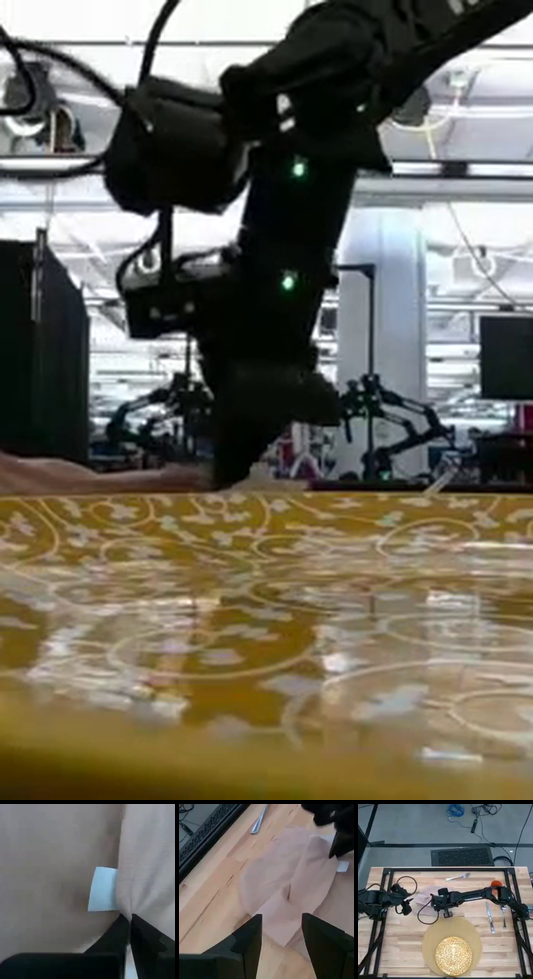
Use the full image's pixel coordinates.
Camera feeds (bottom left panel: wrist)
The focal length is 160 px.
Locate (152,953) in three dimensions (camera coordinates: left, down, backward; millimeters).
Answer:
(-25, 24, -57)

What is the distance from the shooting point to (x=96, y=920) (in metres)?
0.12

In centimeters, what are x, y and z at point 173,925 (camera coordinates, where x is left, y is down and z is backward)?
(-7.9, 3.1, -13.3)

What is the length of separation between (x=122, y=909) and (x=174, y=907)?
6.0 cm

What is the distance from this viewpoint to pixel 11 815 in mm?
98

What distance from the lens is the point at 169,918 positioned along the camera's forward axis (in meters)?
0.13

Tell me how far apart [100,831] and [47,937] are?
0.274ft

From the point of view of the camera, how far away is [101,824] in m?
0.11

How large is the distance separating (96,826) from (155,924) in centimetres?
9.0

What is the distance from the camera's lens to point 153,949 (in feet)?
0.19

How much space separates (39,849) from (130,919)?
7.2 cm

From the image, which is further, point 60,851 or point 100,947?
point 60,851

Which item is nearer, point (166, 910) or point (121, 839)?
point (121, 839)

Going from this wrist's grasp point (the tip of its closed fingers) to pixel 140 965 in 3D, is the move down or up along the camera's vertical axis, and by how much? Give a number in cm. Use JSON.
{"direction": "down", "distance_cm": 1.7}

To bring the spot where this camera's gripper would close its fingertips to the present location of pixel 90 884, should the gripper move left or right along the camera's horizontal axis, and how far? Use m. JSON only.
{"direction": "left", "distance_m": 0.025}

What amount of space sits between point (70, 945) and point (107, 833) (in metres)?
0.09

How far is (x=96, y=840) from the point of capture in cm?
11.3

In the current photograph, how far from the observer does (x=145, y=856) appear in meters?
0.11

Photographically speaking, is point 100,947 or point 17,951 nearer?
point 100,947

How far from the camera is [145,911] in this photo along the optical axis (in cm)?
11.7

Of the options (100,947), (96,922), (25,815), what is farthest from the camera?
(96,922)

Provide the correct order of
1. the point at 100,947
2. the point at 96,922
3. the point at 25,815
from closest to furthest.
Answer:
the point at 100,947 < the point at 25,815 < the point at 96,922

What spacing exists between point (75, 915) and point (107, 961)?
0.09 meters

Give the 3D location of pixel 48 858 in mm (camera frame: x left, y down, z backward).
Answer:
(25, -21, -107)

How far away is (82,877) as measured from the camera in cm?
11.4

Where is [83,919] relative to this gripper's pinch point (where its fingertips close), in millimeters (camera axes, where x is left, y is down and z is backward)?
(30, 2, -13)

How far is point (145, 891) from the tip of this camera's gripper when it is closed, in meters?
0.03
